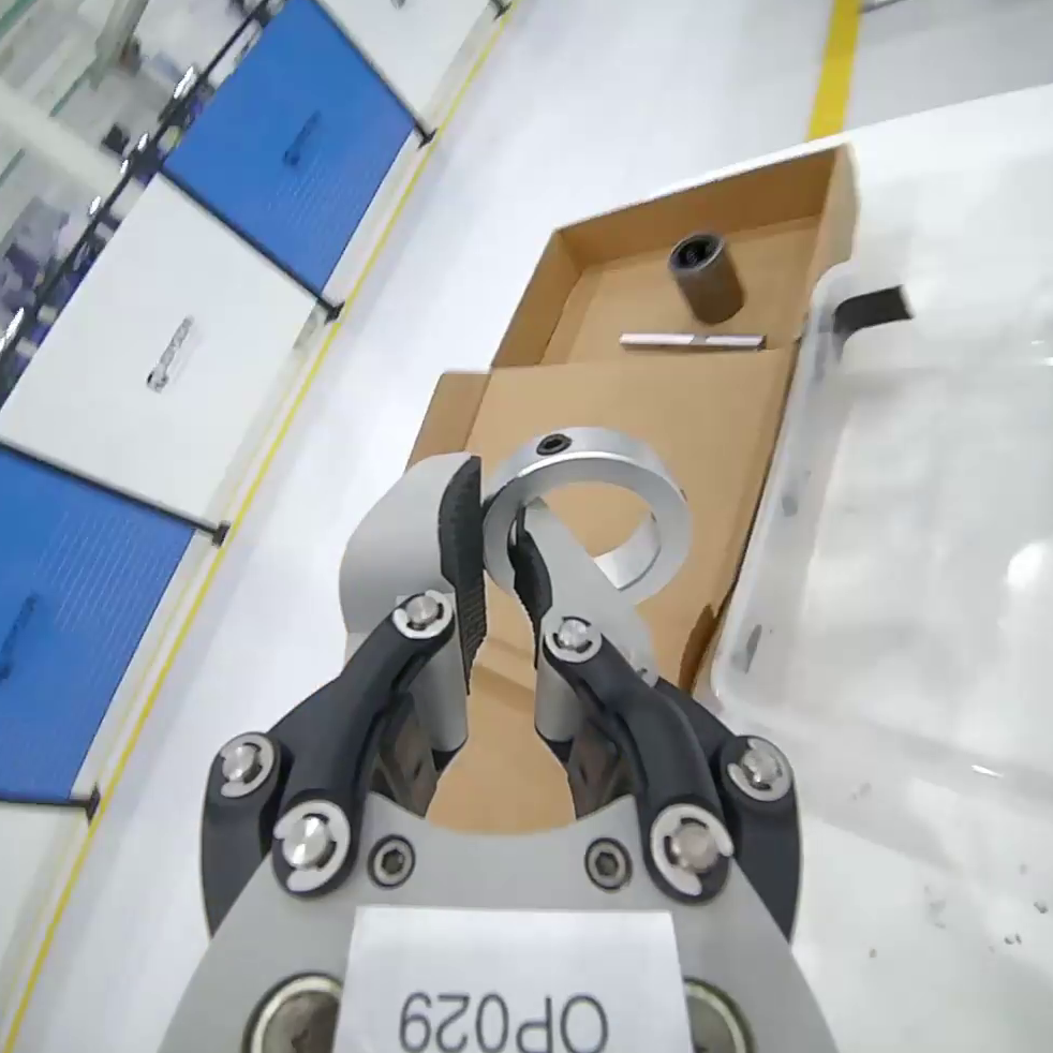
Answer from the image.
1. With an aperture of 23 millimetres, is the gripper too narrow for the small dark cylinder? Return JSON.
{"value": true}
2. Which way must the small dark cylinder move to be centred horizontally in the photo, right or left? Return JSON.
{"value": "left"}
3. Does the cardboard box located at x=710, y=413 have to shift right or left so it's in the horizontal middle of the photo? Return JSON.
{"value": "left"}
